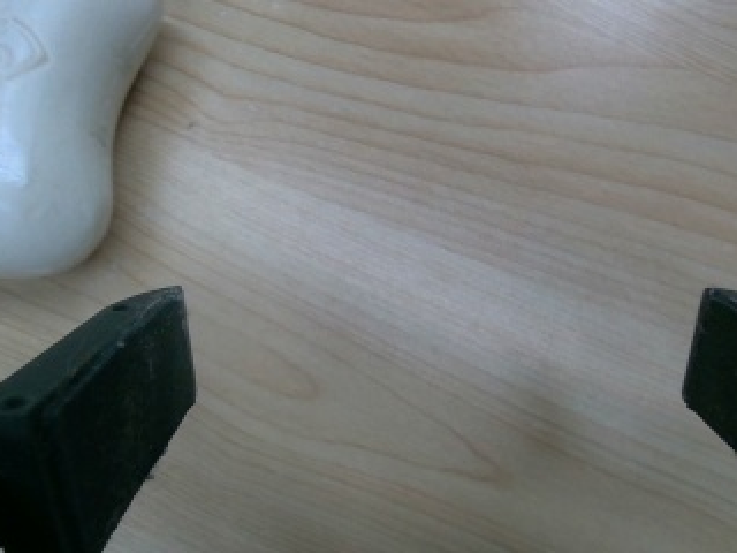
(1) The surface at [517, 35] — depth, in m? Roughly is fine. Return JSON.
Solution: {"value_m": 0.15}
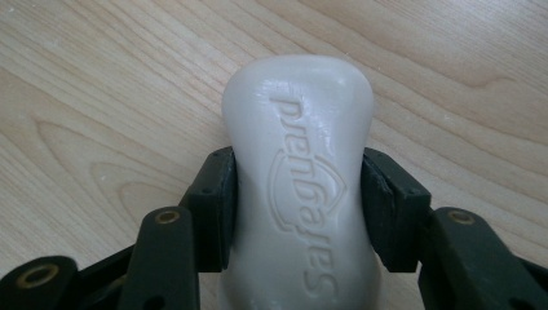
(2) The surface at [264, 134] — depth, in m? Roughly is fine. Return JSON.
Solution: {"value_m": 0.08}
